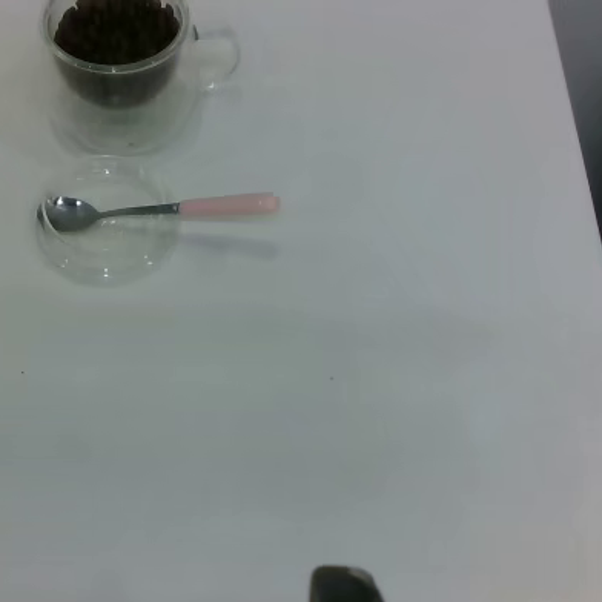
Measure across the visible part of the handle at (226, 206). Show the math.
Actual size ≈ 6.0 cm
Edge pixels: (178, 211), (278, 201)
Apparent size = sqrt((278 - 178)^2 + (211 - 201)^2) = 100 px
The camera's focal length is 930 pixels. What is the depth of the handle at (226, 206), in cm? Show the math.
Depth = focal length * actual size / apparent size = 930 * 6.0 / 100 = 55.8 cm
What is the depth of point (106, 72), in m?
0.54
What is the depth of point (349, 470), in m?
0.49
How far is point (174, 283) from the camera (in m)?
0.54
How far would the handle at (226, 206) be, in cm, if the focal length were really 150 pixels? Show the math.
Depth = focal length * actual size / apparent size = 150 * 6.0 / 100 = 9.0 cm
